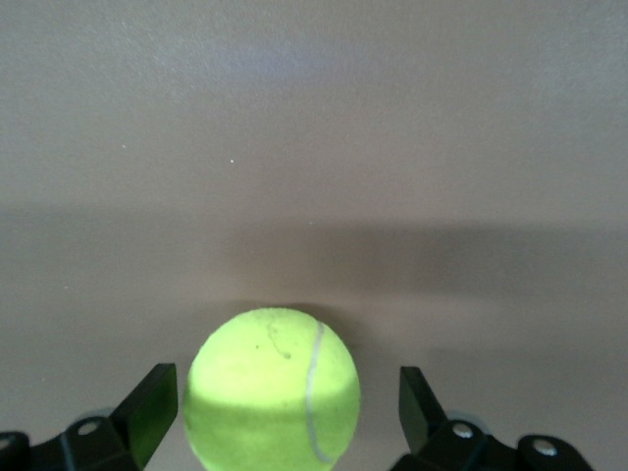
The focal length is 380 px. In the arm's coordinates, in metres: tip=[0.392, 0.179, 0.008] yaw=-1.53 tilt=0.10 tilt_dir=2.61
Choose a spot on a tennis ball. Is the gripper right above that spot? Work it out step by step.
Tennis ball: at (272, 389)
Going straight down, the gripper lands at: (291, 375)
Offset right in the picture ~ -0.002 m
Offset up in the picture ~ 0.014 m, ignoring height (the point only appears below the landing spot because of the viewpoint)
Picture right, in the arm's axes = (cos(yaw), sin(yaw)) = (cos(-1.53), sin(-1.53)) = (0.041, -0.999)
Picture up, in the arm's axes = (-sin(yaw), cos(yaw)) = (0.999, 0.041)
Move = offset right * picture right + offset up * picture up = -0.002 * (0.041, -0.999) + 0.014 * (0.999, 0.041) = (0.014, 0.003) m
Goal = tip + move = (0.392, 0.179) + (0.014, 0.003) = (0.406, 0.182) m
Distance to move = sqrt(0.014**2 + 0.003**2) = 0.014 m
Lined up (within 0.02 m)? 0.014 < 0.02, so yes
